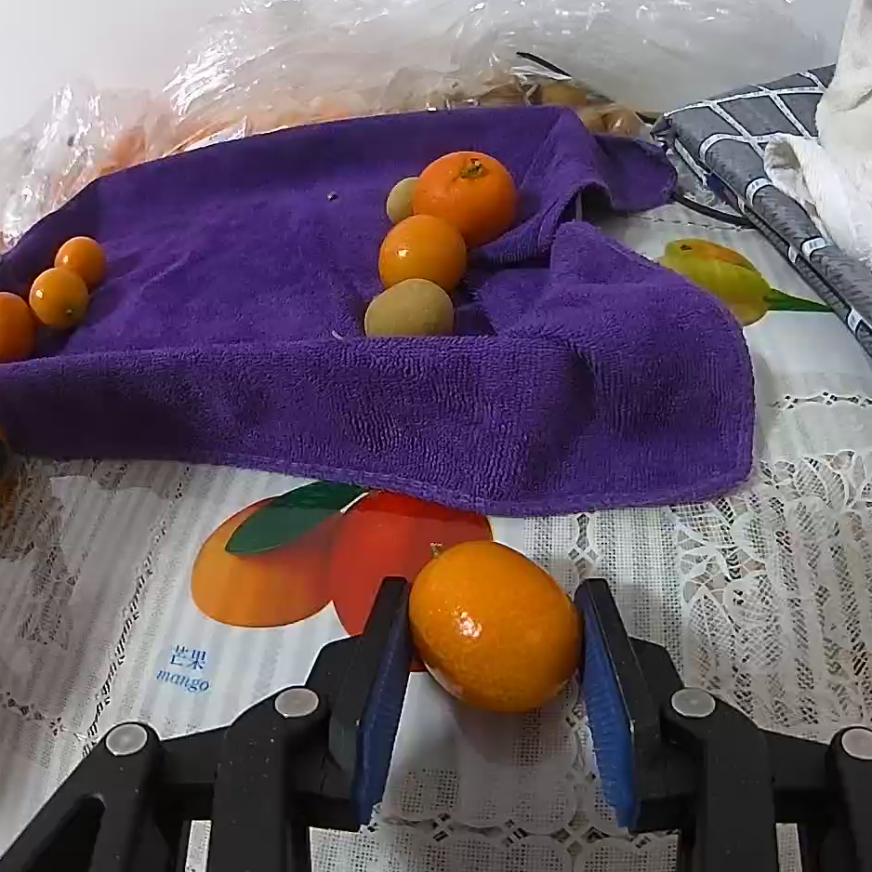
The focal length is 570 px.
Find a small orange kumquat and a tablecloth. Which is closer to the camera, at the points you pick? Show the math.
Small orange kumquat: at (495, 628), depth ≈ 9.7 cm
Tablecloth: at (809, 561), depth ≈ 12.8 cm
Comparison: 9.7 < 12.8
Closer: small orange kumquat
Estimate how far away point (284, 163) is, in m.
0.28
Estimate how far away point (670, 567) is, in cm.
13.2
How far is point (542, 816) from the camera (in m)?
0.10
